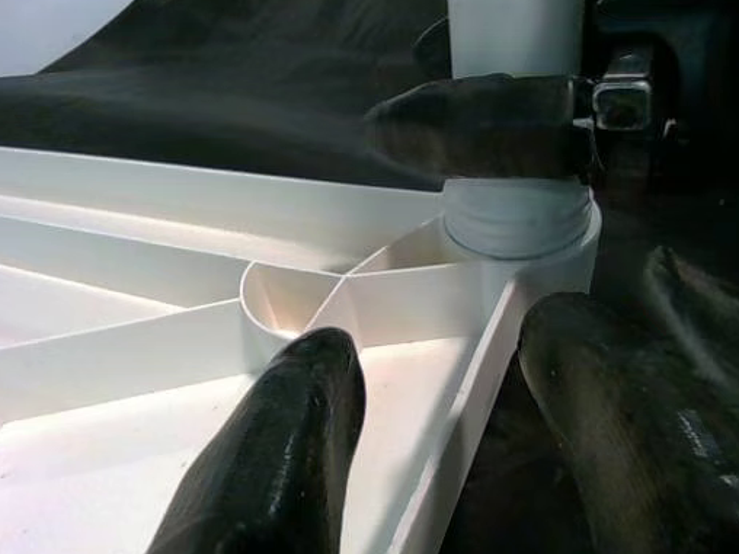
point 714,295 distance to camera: 0.204 m
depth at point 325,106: 0.348 m
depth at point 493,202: 0.166 m
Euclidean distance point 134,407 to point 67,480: 0.027 m
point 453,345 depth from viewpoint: 0.185 m
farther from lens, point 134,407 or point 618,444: point 134,407
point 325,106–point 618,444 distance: 0.311 m
